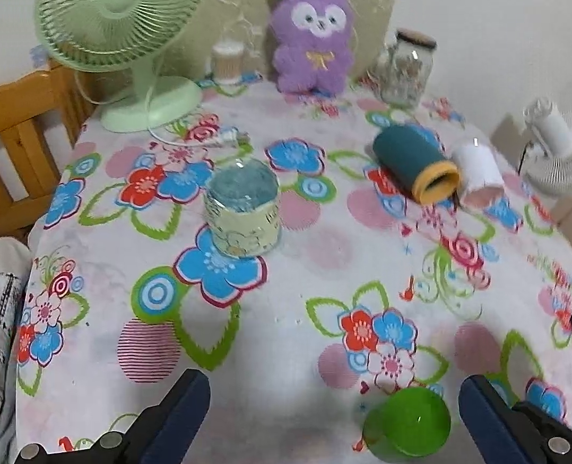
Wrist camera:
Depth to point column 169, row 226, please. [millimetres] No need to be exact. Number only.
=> 317
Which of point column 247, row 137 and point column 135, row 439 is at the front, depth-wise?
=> point column 135, row 439
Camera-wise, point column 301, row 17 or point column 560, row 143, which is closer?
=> point column 301, row 17
